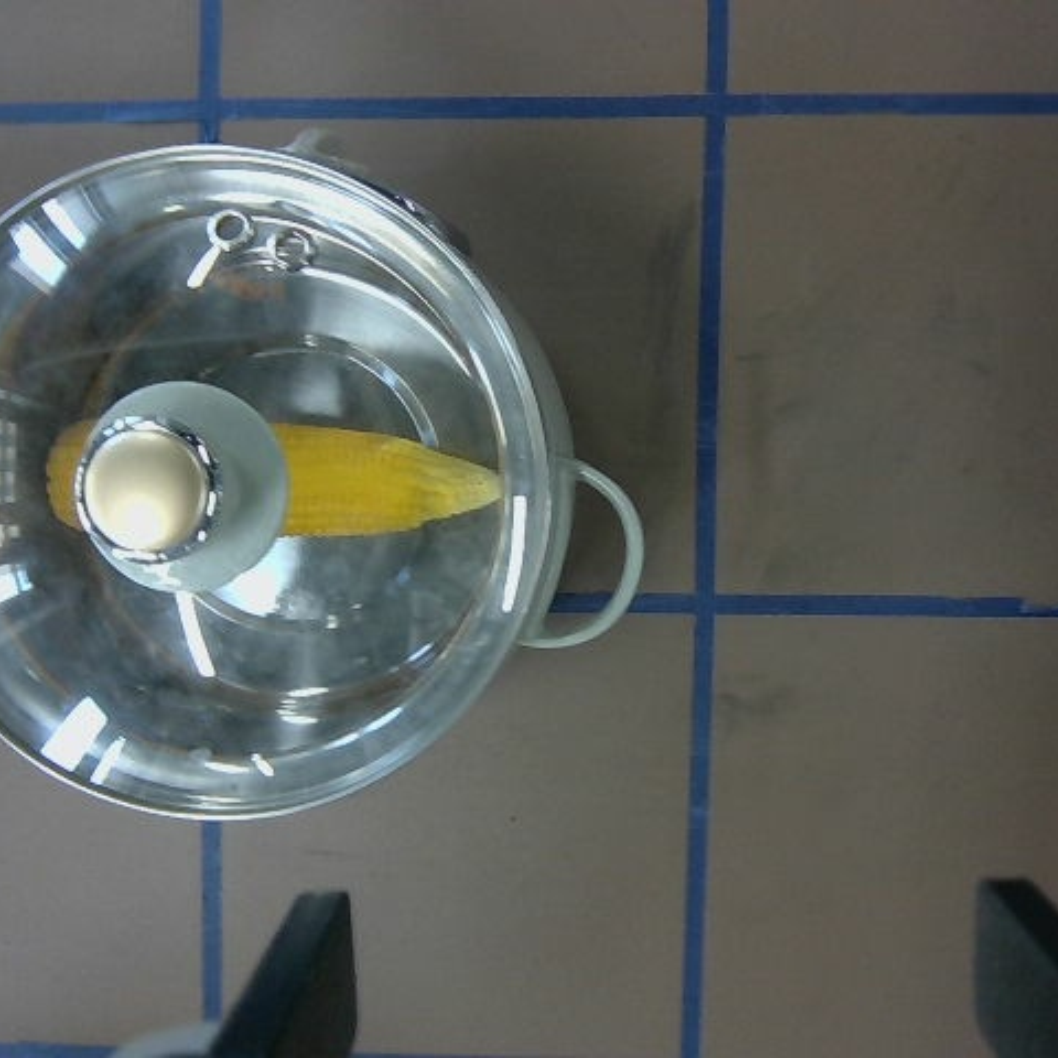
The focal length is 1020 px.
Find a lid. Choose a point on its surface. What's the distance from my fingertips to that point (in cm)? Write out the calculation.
Where the fingertips would meet: pixel (657, 905), depth ≈ 16.0 cm
Lid: pixel (311, 684), depth ≈ 42.1 cm
Forward = object depth - fingertip depth = 42.1 - 16.0 = 26.1 cm
Right of the fingertips ≈ -12.5 cm
Down from the fingertips ≈ 0.7 cm
Straight-line distance = sqrt(forward^2 + right^2 + down^2) = sqrt(26.1^2 + (-12.5)^2 + 0.7^2) = 28.9 cm
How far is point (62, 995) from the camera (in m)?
0.529
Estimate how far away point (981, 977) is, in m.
0.145
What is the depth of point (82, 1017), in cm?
53.0
